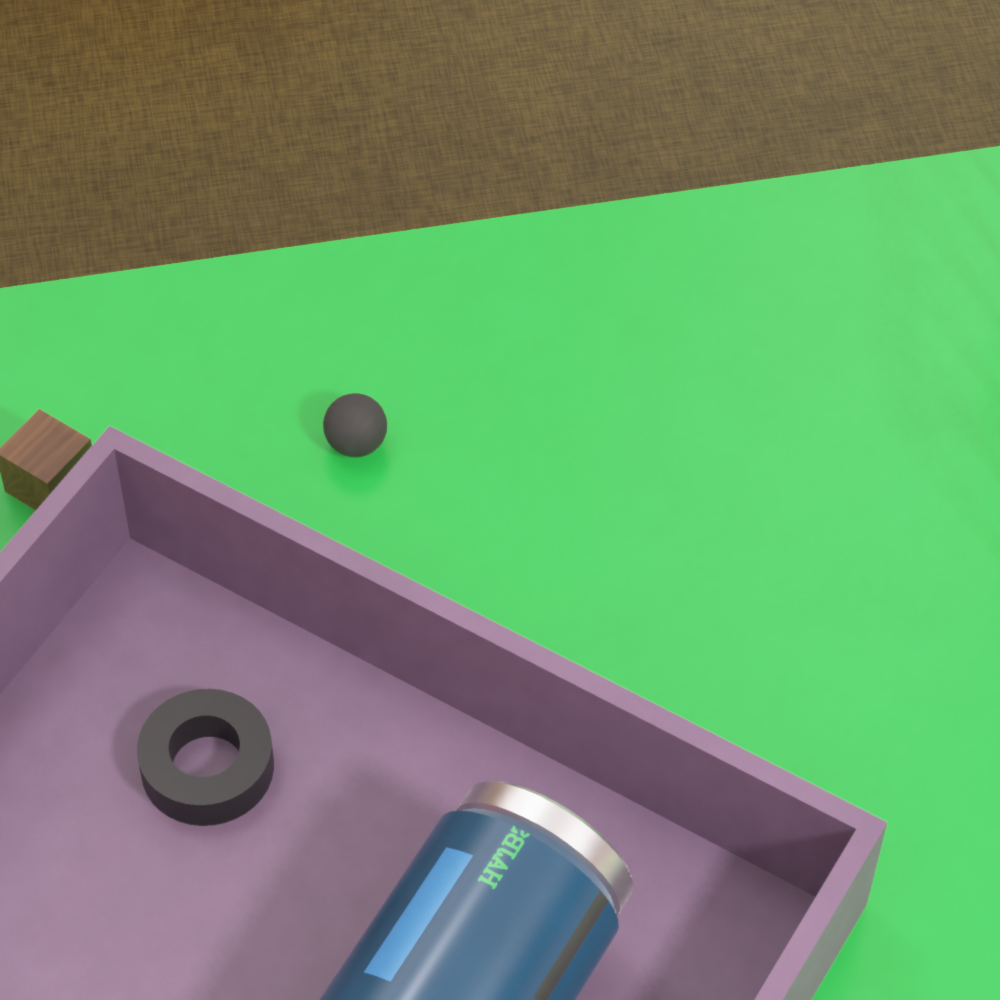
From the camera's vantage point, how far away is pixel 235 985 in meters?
1.184

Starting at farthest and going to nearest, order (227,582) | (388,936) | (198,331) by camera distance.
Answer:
(198,331) → (227,582) → (388,936)

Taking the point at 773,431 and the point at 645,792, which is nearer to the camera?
the point at 645,792

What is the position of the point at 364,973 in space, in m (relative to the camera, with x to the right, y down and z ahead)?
(-0.054, 0.187, 1.086)

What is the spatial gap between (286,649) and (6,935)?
18.7cm

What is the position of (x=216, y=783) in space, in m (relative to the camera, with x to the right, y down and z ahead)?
(-0.126, 0.126, 1.220)

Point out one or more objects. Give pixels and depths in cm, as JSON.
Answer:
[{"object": "jar", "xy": [494, 907], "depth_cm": 109.0}, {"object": "cube", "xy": [40, 457], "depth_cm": 131.2}]

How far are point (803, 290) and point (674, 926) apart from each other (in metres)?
0.373

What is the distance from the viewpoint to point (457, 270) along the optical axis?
142.4 cm

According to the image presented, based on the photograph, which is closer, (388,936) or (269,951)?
(388,936)

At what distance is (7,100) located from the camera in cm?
265.2

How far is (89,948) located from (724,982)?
10.85 inches

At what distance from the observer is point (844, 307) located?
4.630 feet

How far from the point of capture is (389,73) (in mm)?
2676

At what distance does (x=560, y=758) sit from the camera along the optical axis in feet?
4.088

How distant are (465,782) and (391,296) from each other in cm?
29.0

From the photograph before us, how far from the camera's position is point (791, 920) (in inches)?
47.42

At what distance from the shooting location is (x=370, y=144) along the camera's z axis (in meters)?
2.622
